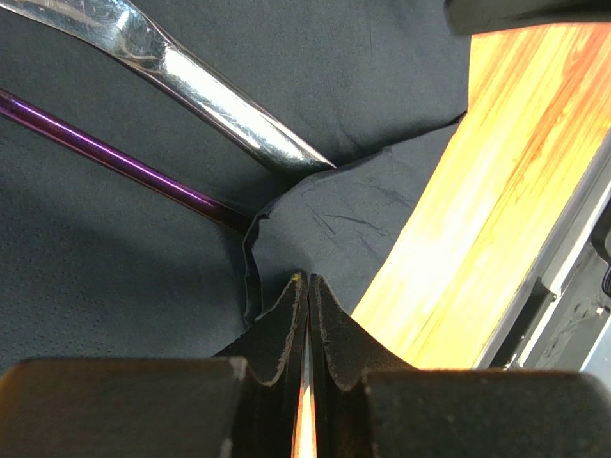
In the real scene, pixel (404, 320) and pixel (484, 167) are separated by 8.5 cm, point to point.
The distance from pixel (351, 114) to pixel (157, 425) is 13.3 cm.
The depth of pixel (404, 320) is 20.3 cm.
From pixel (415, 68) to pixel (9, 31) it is 12.7 cm.
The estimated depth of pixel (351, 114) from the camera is 14.8 cm.
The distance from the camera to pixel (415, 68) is 15.8 cm.
